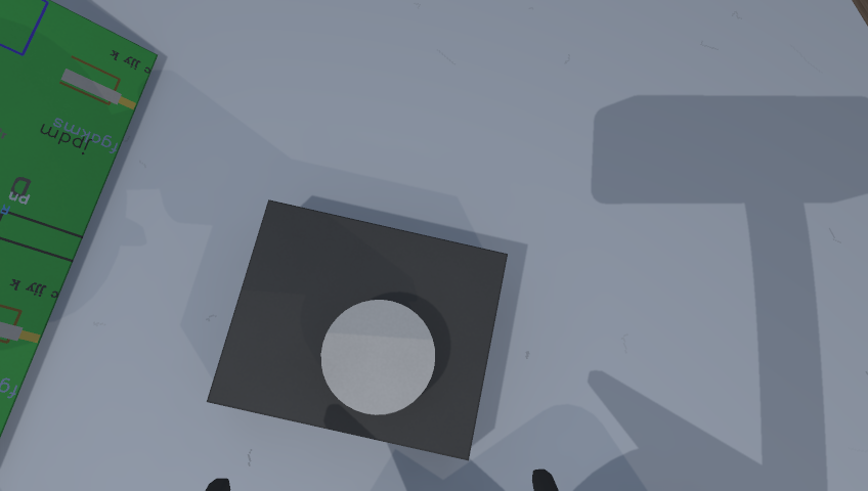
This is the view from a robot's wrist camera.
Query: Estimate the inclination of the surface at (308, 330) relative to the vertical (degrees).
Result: 90
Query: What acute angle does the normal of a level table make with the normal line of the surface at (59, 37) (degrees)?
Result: 34
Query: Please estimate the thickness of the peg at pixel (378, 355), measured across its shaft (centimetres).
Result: 3
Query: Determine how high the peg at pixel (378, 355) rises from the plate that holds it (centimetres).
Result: 1
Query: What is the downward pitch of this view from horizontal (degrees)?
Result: 74
